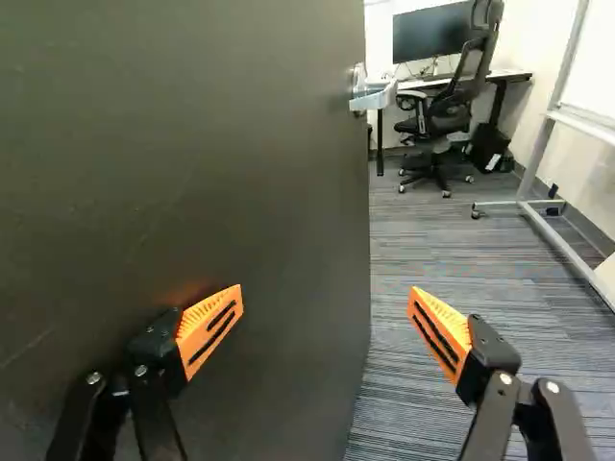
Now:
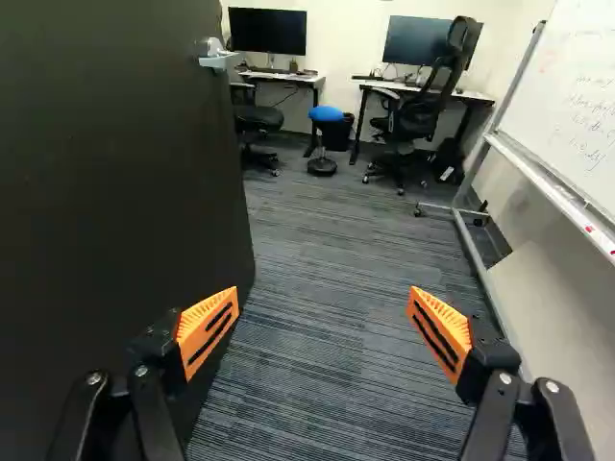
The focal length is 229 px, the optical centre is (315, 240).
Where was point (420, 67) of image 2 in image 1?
[435, 58]
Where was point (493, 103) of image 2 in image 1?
[531, 75]
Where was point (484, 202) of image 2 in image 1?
[553, 186]
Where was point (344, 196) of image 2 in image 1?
[384, 212]
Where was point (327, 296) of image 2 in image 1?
[404, 341]
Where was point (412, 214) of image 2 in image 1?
[470, 218]
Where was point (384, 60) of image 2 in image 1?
[395, 61]
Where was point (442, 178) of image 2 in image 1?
[488, 168]
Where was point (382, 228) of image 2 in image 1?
[440, 241]
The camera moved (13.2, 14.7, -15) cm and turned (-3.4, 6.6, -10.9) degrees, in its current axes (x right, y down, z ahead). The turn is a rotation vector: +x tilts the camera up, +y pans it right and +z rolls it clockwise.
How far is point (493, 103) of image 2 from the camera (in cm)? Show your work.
Match in image 1: (531, 75)
Lens distortion: too large to triangulate
Depth ~ 206.4 cm
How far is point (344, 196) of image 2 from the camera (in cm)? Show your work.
Match in image 1: (384, 212)
Lens distortion: small
Without the rotation = (384, 212) rotated by (3.4, -6.6, 10.9) degrees = (362, 210)
Parallax in x = 362 - 344 = 18 px
Pixels from centre = 362 - 315 = 47 px
Depth = (focal length * move right - pixels from centre * move ahead) / parallax = (229 * 13.2 - 47 * (-15)) / 18 = (3022.8 - (-705)) / 18 = 3727.8 / 18 = 207.1 cm
